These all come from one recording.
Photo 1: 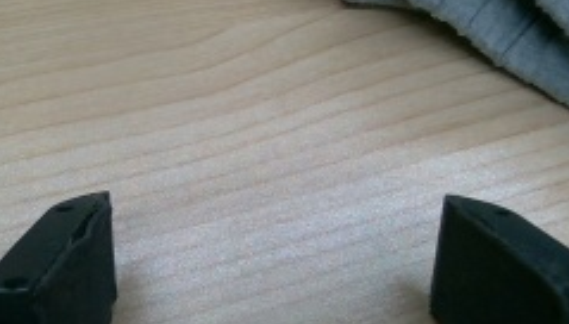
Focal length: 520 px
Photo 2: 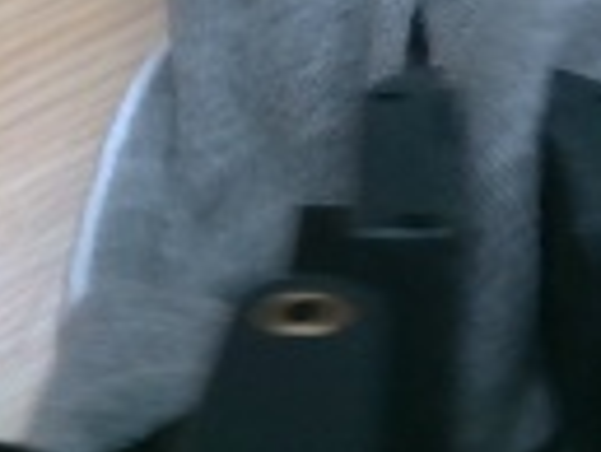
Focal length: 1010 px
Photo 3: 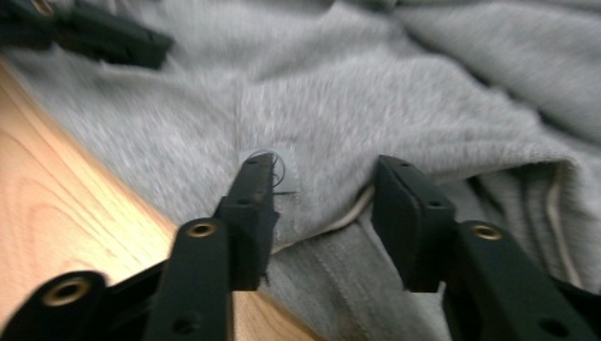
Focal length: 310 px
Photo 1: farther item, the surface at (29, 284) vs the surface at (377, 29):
The surface at (377, 29)
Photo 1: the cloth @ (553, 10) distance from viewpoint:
13.6cm
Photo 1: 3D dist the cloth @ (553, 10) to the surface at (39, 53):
13.1cm
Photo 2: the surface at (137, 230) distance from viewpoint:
13.2cm
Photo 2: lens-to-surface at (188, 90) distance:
13.9cm
